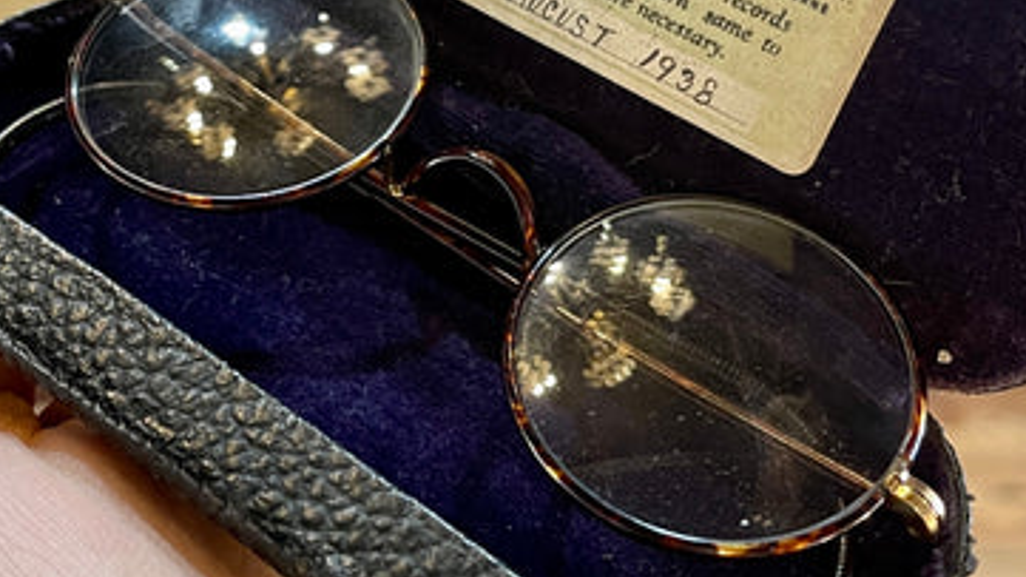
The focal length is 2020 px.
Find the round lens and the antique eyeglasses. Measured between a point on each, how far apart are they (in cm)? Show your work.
Round lens: pixel (714, 376), depth ≈ 24.3 cm
Antique eyeglasses: pixel (603, 314), depth ≈ 24.6 cm
Gap across the image ≈ 1.5 cm
Depth gap = 24.6 - 24.3 = 0.3 cm
Straight-line distance = √(gap across the image² + depth gap²) = √(1.5² + 0.3²) = 1.5 cm
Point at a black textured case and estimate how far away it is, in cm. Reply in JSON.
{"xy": [396, 339], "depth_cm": 24.8}
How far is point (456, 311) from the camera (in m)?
0.253
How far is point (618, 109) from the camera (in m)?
0.252
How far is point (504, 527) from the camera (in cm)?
23.2
